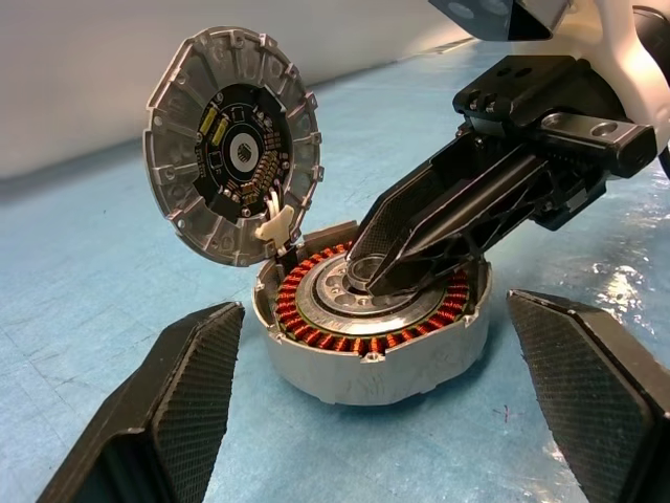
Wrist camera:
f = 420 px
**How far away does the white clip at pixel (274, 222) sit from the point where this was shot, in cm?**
17.9 centimetres

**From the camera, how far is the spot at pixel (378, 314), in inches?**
5.8 inches

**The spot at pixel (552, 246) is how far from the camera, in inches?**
8.6 inches

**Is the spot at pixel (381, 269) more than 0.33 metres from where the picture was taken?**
no

